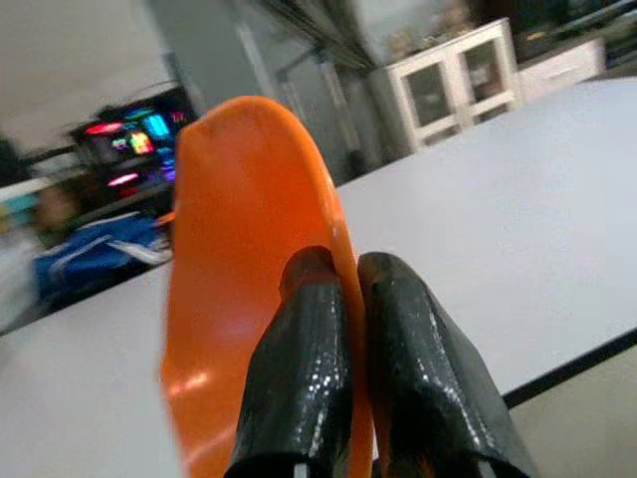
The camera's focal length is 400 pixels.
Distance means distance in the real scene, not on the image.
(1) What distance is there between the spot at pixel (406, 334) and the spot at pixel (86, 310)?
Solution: 84.9cm
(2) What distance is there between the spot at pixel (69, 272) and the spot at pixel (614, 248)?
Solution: 99.1cm
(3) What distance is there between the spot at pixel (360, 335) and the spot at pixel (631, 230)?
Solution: 35.2cm
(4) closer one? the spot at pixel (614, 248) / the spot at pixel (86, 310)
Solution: the spot at pixel (614, 248)
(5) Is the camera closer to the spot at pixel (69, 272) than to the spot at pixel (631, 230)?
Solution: no
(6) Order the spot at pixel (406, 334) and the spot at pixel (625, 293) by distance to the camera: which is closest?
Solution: the spot at pixel (406, 334)
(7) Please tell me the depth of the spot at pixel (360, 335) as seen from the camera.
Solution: 7.5cm
